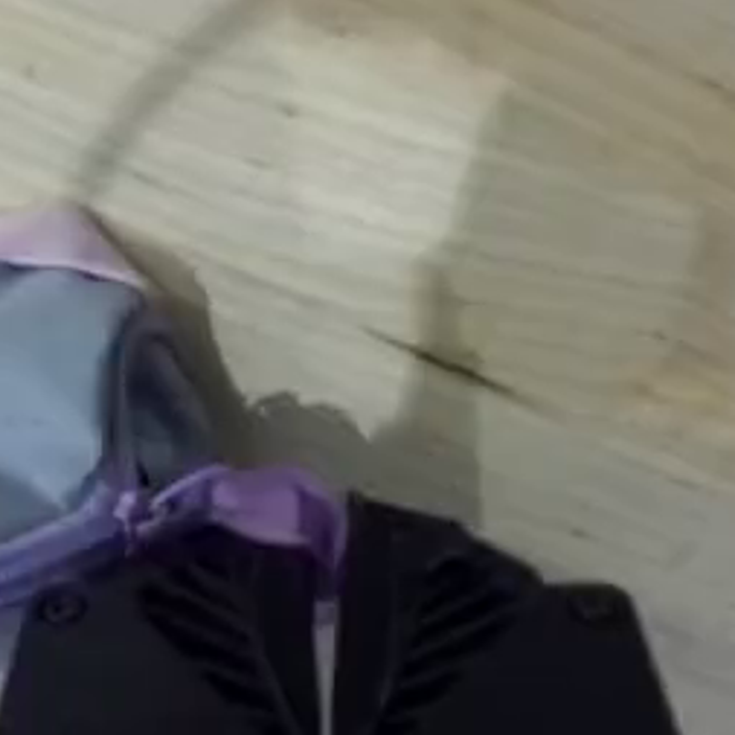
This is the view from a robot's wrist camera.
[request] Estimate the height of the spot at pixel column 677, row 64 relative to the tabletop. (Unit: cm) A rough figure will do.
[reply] Its height is 0 cm.
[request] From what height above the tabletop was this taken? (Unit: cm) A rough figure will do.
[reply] It's 21 cm up.
